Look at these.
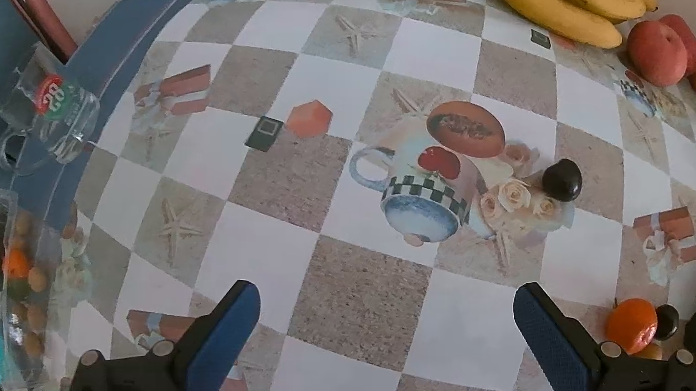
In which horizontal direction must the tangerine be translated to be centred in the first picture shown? left
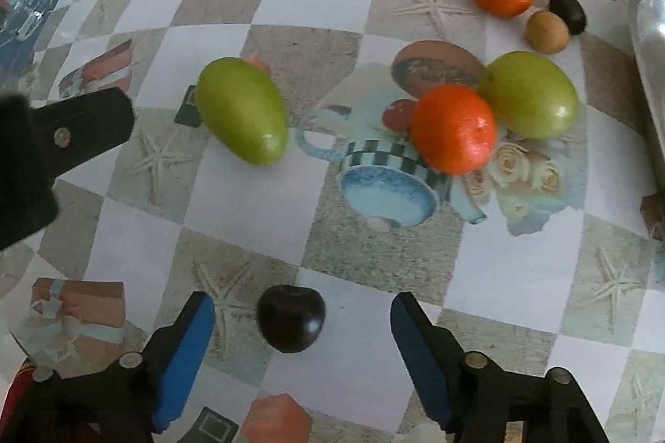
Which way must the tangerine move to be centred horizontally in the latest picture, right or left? left
